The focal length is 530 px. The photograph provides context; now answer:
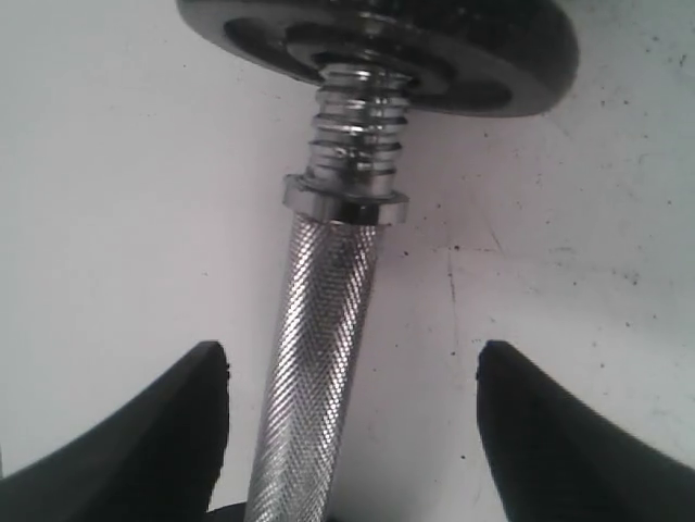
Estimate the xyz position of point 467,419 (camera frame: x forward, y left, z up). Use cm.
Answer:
(17.7, -4.0, -6.0)

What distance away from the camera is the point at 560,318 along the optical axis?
0.156 metres

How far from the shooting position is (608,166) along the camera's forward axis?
0.145 m

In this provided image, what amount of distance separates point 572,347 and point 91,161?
244mm

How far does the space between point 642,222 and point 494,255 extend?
4.0 cm

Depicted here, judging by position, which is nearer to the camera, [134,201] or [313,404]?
[313,404]

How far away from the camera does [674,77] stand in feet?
0.444

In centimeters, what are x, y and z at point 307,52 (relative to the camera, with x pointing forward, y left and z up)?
(11.9, 0.8, 4.1)

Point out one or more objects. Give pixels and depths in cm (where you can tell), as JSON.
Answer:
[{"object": "disc", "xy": [433, 44]}, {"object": "knurled dumbbell bar", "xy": [319, 360], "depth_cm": 13.0}]

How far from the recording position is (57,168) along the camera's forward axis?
0.297 metres

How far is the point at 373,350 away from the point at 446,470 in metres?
0.047

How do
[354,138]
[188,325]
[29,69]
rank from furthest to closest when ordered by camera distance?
[29,69], [188,325], [354,138]

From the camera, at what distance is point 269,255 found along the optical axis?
21.5cm

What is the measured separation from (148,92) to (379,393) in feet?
0.557

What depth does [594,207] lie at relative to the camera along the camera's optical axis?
147mm

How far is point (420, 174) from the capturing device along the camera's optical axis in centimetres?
17.5

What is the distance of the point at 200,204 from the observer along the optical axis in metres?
0.235

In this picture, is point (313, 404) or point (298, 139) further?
point (298, 139)
